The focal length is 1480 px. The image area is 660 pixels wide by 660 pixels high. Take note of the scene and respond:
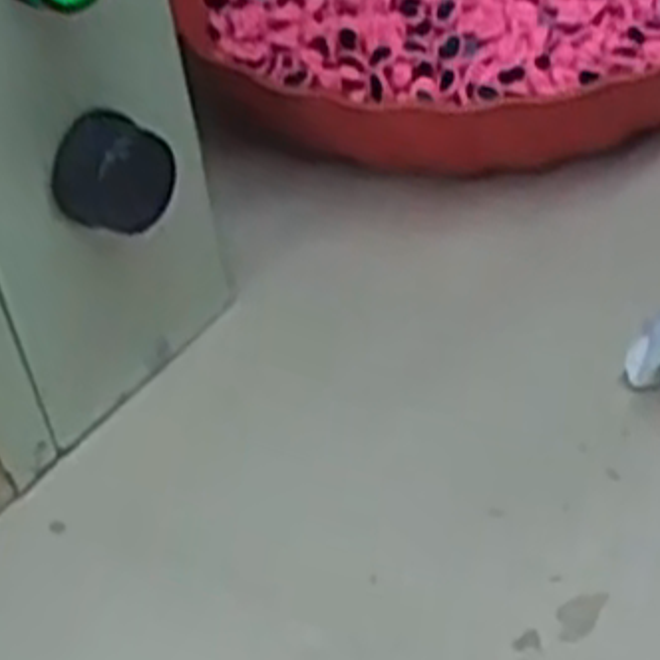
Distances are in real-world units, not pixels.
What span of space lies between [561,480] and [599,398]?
0.04m

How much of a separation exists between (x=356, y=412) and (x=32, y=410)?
3.74 inches

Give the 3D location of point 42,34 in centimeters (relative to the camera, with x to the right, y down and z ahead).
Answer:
(-7.1, -7.3, 39.7)

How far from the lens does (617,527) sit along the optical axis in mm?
405

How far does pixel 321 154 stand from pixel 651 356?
0.15m

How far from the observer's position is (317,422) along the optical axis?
1.495ft

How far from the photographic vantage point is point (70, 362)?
0.45 metres

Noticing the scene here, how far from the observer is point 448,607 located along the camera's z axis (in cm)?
39.0

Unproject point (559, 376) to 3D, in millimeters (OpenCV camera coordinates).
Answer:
(70, 14, 451)

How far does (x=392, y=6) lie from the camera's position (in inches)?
22.98

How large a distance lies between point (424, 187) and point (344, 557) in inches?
6.32

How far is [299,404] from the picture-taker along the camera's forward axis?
46.5 cm

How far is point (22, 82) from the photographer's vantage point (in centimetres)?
39.9

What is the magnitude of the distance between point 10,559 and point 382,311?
14.2cm

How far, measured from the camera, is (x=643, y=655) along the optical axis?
37.1 centimetres

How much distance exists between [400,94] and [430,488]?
18.4cm

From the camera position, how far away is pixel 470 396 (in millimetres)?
450

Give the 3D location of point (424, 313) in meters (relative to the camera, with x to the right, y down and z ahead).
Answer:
(0.031, -0.005, 0.484)
